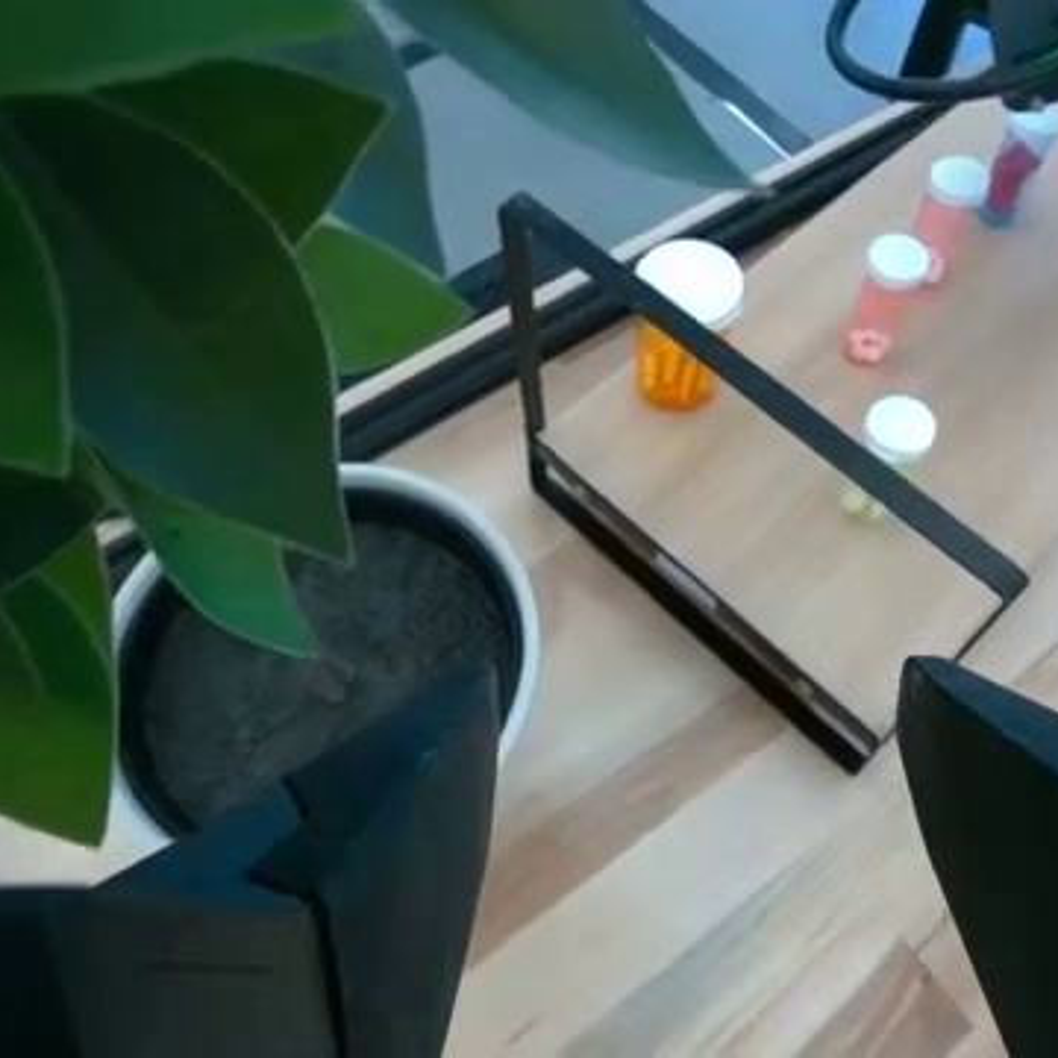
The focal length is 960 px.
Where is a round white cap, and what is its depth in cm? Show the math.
Pixel: (692, 268)
Endpoints: (660, 248), (738, 305)
Size in pixels = √((738 − 660)² + (305 − 248)²) = 97 px
Physical size ≈ 4.2 cm
Depth = focal length × physical size ÷ size in pixels = 960 × 4.2 ÷ 97 = 41.6 cm
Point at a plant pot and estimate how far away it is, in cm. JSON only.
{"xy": [233, 709], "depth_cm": 29.4}
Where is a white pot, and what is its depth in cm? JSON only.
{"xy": [362, 480], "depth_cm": 31.3}
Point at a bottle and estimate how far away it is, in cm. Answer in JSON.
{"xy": [900, 254], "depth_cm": 40.6}
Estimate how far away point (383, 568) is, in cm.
31.9
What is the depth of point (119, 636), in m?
0.285
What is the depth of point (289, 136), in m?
0.067
